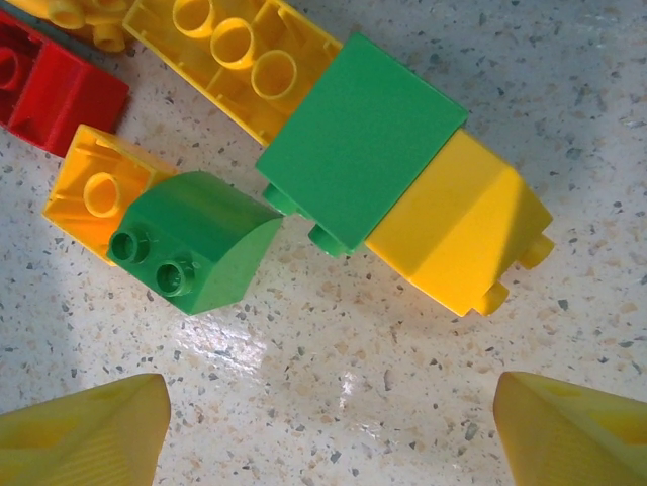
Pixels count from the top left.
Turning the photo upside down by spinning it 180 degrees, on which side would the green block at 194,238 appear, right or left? right
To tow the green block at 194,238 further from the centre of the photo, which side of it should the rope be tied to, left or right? left
